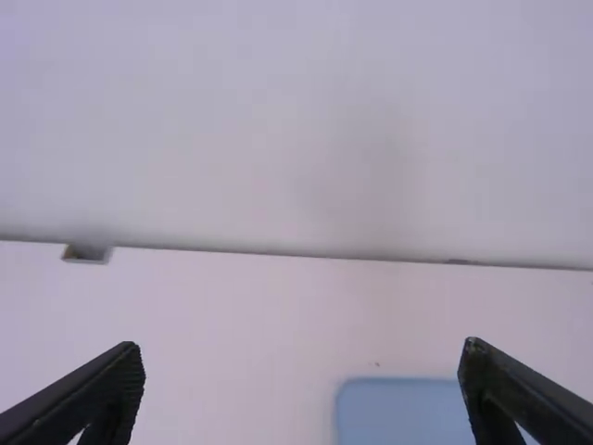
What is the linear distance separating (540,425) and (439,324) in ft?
1.603

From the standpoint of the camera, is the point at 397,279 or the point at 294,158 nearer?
the point at 294,158

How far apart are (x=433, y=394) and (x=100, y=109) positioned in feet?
1.665

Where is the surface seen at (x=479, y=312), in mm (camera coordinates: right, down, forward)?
(268, 127, 532)

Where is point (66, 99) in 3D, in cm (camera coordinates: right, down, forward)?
(-24.1, -13.2, 37.4)

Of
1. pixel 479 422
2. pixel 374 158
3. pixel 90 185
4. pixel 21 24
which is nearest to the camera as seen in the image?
pixel 479 422

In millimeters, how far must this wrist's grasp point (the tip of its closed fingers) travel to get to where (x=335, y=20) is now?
305

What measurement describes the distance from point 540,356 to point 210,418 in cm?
44.6

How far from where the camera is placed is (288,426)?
41.3 cm

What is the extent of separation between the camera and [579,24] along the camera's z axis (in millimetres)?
316

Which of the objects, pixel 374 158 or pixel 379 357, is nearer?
pixel 374 158

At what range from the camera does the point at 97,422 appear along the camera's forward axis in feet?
0.267

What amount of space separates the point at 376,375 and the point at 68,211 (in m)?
0.475

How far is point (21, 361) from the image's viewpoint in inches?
16.80

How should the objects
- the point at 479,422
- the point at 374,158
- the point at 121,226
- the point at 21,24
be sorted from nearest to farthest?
the point at 479,422 < the point at 21,24 < the point at 374,158 < the point at 121,226

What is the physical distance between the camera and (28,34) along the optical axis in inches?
12.78

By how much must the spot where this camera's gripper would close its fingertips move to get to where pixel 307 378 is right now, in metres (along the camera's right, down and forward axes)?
(0.011, 0.153, 0.354)

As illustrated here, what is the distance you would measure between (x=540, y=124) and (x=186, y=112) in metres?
0.383

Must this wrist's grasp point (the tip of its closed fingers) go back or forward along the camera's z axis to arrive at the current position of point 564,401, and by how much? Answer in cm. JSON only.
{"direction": "back", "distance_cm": 3.4}

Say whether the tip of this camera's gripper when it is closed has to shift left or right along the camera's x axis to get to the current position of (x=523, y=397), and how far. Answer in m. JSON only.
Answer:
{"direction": "right", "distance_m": 0.042}

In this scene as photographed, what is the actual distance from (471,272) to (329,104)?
0.374 meters

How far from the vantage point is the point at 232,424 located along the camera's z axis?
40.9 cm

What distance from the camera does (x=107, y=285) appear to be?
50.0cm

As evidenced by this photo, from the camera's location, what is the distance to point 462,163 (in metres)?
0.434

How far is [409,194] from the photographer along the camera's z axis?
1.554 ft

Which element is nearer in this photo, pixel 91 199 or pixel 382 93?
pixel 382 93

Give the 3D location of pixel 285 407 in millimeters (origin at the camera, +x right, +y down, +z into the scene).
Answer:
(-14, 212, 426)
